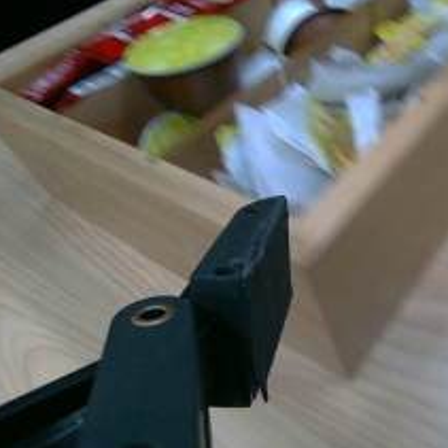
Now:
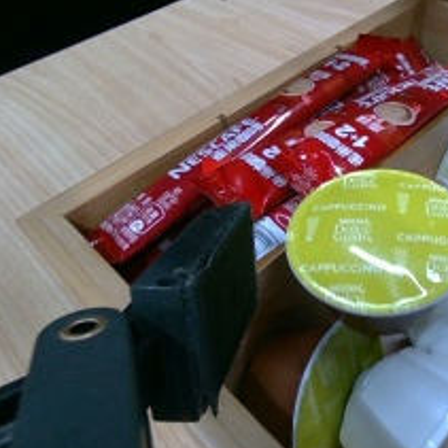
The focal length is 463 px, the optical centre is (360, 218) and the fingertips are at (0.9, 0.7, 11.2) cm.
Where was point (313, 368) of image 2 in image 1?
[153, 129]
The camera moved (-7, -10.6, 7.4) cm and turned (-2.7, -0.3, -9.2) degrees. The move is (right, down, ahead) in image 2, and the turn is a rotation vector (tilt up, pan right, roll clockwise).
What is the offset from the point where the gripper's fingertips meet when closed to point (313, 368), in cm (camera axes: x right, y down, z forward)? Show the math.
Same point in image 1: (153, 129)
Lens distortion: small
With the camera's turn undone = (153, 129) rotated by (2.7, 0.3, 9.2) degrees = (172, 74)
Disparity in y = 74 − 368 = -294 px
Pixels from centre = 74 − 218 = -144 px
Depth = (focal length × move down − pixels from centre × move ahead) ÷ disparity = (463 × (-10.6) − (-144) × 7.4) ÷ (-294) = (-4907.8 − (-1065.6)) ÷ (-294) = -3842.2 ÷ (-294) = 13.1 cm
Right of the camera = (x − centre x) × depth ÷ focal length = (313 − 360) × 13.1 ÷ 463 = -1.3 cm
Down from the camera = (y − centre y) × depth ÷ focal length = (368 − 218) × 13.1 ÷ 463 = 4.2 cm
From the fingertips = (right, down, depth) − fingertips = (-1.3, 4.2, 13.1) − (0.9, 0.7, 11.2) = (-2.2, 3.5, 1.9) cm
Is that point where the fingertips would close? no
